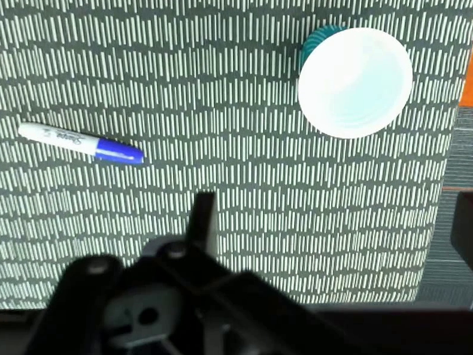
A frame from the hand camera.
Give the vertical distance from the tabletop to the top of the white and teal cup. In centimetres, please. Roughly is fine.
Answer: The top of the white and teal cup is 12cm above the tabletop.
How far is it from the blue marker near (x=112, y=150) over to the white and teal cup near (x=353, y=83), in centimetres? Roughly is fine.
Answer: From the blue marker near (x=112, y=150) to the white and teal cup near (x=353, y=83) it is 28cm.
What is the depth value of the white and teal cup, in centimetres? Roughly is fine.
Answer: The scene depth at the white and teal cup is 38cm.
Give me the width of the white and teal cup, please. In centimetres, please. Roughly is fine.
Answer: Edge to edge, the white and teal cup spans 10cm.
